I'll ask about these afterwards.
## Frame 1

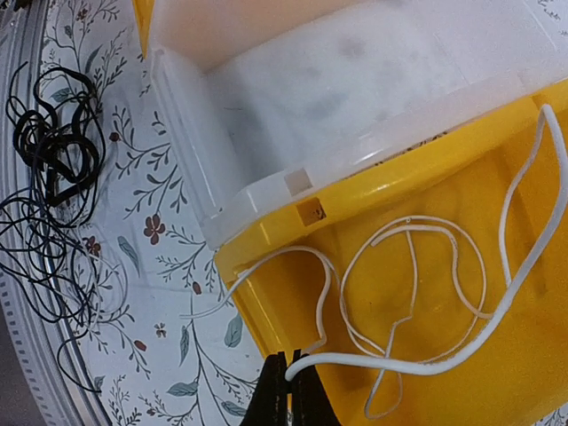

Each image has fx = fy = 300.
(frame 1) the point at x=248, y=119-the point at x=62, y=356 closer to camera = the point at x=248, y=119
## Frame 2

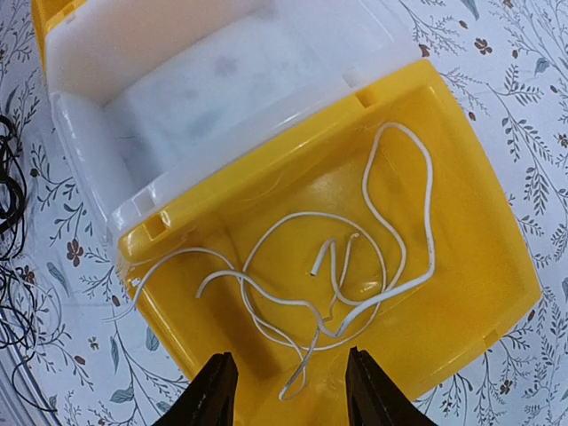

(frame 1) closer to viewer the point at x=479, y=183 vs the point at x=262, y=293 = the point at x=262, y=293
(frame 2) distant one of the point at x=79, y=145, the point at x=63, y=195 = the point at x=63, y=195
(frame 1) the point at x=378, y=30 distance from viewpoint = 0.16 m
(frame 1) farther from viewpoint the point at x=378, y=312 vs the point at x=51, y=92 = the point at x=51, y=92
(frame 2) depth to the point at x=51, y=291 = 0.18 m
